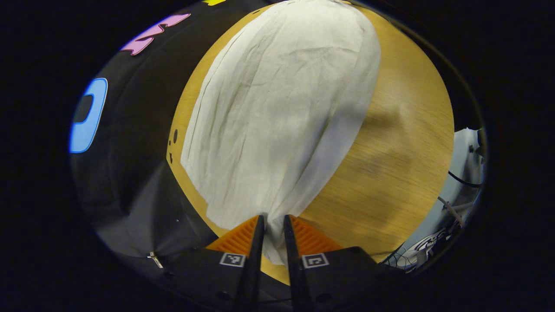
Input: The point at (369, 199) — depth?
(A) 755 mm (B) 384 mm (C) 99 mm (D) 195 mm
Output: (C) 99 mm
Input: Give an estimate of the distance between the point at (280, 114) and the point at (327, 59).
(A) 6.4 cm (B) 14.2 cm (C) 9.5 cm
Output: (C) 9.5 cm
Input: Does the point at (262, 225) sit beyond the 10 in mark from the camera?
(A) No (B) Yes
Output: (A) No
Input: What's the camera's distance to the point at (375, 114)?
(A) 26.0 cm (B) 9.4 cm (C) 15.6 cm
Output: (B) 9.4 cm
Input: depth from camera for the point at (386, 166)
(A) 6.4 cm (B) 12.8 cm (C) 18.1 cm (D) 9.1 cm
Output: (D) 9.1 cm
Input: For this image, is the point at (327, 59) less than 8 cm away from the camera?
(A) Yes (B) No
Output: (B) No
